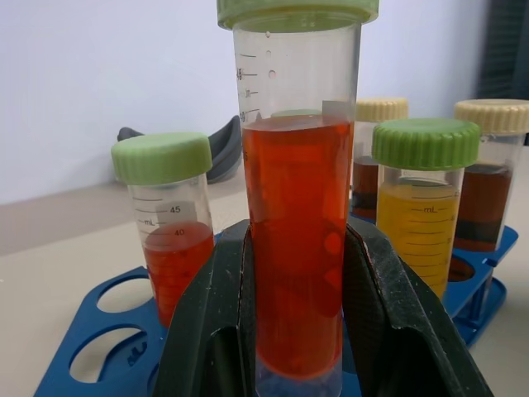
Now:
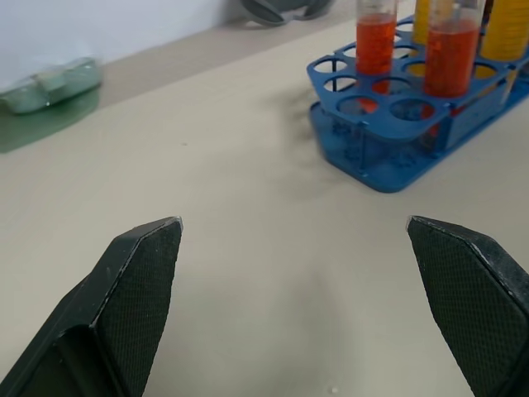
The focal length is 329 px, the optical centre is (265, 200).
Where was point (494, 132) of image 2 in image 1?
out of view
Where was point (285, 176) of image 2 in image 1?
out of view
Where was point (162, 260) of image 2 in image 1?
on the gripper
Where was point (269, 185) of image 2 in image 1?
out of view
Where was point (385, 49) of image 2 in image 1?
hidden
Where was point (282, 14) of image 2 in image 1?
hidden
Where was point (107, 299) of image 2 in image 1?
on the gripper
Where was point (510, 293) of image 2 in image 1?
on the gripper
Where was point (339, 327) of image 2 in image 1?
out of view
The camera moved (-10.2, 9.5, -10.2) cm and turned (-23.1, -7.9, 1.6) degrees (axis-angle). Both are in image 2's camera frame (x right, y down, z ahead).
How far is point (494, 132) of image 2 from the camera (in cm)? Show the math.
Match in image 1: out of view, so can't triangulate
Depth ~ 24.4 cm
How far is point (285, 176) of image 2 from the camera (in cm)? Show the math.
Match in image 1: out of view, so can't triangulate
Depth ~ 24.6 cm
